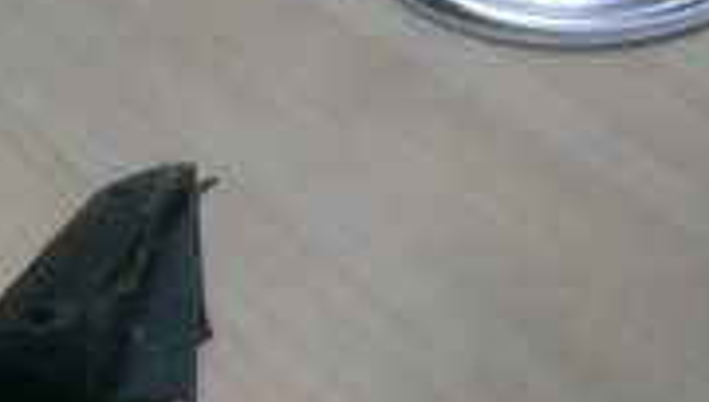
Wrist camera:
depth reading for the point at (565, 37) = 21.7 cm
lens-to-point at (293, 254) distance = 20.3 cm
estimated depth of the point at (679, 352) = 17.3 cm
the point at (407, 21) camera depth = 23.5 cm
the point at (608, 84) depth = 21.0 cm
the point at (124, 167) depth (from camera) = 22.7 cm
